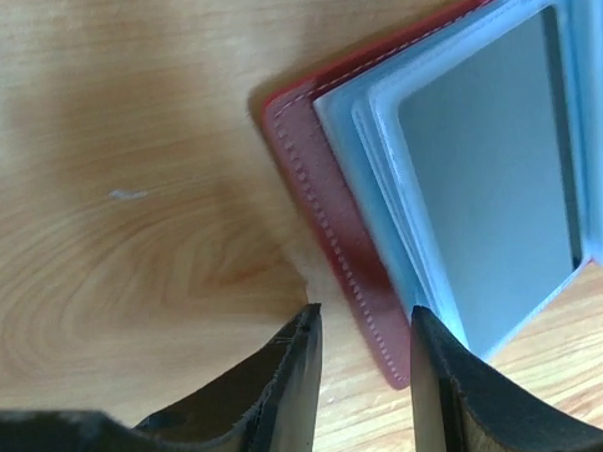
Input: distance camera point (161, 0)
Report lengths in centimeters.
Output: 10.9
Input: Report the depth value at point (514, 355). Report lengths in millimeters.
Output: 190
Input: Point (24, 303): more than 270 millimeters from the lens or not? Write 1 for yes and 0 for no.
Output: 0
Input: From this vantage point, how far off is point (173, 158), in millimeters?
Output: 122
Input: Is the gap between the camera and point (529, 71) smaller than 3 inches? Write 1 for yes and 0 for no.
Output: 0
